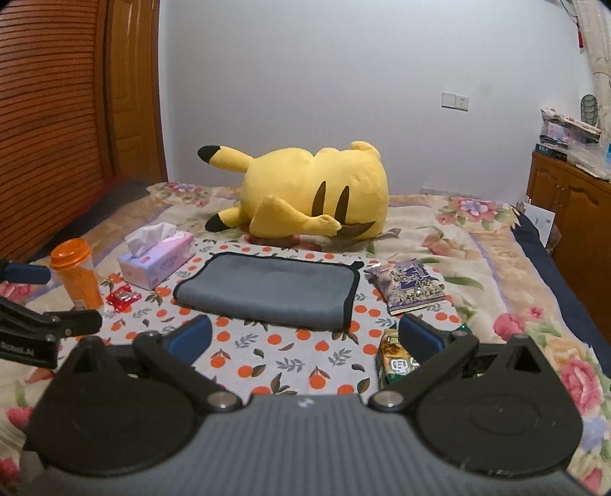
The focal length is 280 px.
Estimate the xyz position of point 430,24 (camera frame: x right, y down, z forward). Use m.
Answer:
(0.723, -1.323, 1.127)

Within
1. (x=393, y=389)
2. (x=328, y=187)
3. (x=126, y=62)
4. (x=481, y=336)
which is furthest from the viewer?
(x=126, y=62)

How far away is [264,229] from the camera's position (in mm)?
666

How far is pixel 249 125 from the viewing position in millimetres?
1677

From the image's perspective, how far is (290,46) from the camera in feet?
4.53

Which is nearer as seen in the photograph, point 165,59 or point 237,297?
point 237,297

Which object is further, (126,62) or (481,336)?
(126,62)

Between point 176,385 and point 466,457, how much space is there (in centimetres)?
6.8

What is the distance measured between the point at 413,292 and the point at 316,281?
0.17m

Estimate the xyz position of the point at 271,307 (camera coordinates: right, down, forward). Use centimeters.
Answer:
(-5.4, 8.7, 42.6)

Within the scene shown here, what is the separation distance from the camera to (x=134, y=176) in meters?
1.59

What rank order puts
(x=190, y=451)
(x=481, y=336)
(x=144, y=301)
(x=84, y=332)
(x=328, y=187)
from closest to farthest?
1. (x=190, y=451)
2. (x=84, y=332)
3. (x=481, y=336)
4. (x=144, y=301)
5. (x=328, y=187)

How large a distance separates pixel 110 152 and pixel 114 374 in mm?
1132

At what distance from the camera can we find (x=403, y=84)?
1358 mm

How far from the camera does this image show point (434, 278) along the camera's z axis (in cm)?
52.2

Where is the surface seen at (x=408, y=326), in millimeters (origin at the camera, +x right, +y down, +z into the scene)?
(45, 34, 117)

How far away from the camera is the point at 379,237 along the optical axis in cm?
72.6

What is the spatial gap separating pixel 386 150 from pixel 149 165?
5.245ft

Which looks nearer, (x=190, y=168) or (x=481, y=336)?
(x=481, y=336)

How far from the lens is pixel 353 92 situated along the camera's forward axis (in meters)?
1.45

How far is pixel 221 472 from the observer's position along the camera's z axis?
0.04m

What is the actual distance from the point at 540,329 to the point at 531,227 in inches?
21.07

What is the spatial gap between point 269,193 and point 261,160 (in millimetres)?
105
